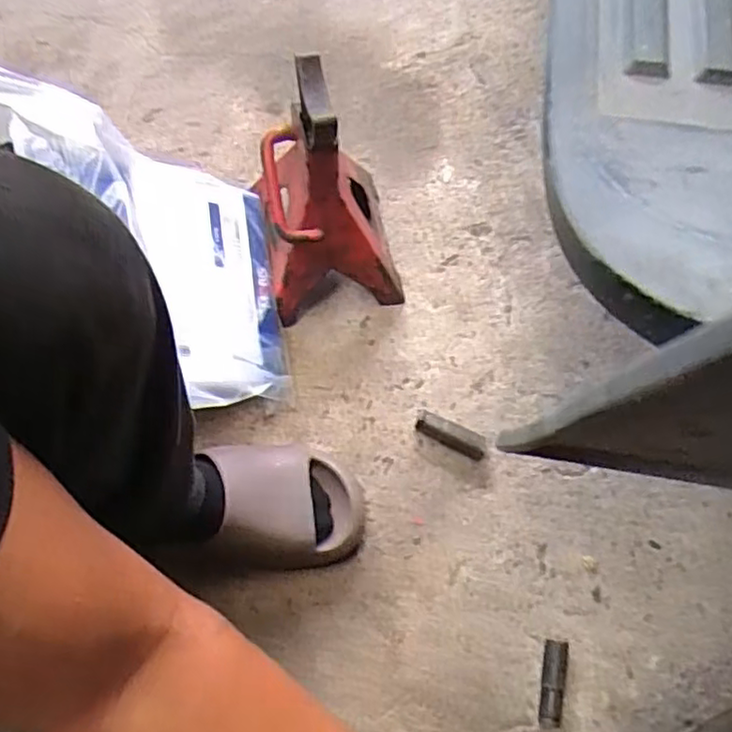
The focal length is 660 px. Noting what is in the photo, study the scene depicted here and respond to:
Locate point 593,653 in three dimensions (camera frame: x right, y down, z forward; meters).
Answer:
(0.225, 0.285, 0.655)

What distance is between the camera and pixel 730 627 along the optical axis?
66.4cm

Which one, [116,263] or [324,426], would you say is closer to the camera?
[116,263]

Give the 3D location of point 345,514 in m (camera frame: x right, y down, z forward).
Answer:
(-0.020, 0.151, 0.669)

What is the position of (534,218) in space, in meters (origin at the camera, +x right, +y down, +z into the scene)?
(0.213, -0.187, 0.835)

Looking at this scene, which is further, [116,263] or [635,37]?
[635,37]

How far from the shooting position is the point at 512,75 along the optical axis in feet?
3.04

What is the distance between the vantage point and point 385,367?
76.1 centimetres

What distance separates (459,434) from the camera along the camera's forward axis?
2.361 feet

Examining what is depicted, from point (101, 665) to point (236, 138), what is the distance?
733 millimetres

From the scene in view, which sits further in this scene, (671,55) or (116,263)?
(671,55)

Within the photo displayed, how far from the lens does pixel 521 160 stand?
867mm

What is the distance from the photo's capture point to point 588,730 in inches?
24.87

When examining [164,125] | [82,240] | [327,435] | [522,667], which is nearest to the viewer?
[82,240]

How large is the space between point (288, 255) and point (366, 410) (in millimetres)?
191

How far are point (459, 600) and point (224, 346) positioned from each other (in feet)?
1.15

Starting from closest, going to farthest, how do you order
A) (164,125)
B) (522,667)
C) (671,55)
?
(671,55), (522,667), (164,125)

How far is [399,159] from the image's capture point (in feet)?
2.86

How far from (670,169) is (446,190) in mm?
555

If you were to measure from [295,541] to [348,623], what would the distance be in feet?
0.34

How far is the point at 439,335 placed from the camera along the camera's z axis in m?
0.78

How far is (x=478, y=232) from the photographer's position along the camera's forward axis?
829 mm

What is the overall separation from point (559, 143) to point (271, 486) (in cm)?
45.8
